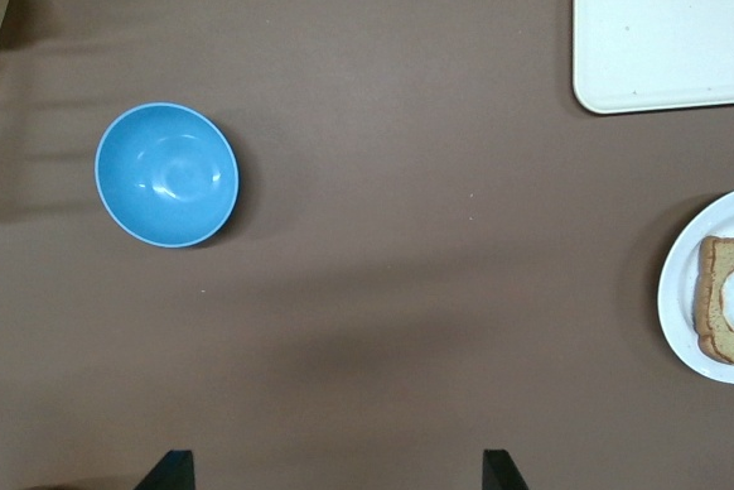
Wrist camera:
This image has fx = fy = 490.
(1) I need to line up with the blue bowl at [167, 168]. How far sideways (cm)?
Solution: Should be 20.0 cm to the left.
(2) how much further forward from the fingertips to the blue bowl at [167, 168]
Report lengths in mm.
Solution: The blue bowl at [167, 168]: 349 mm.
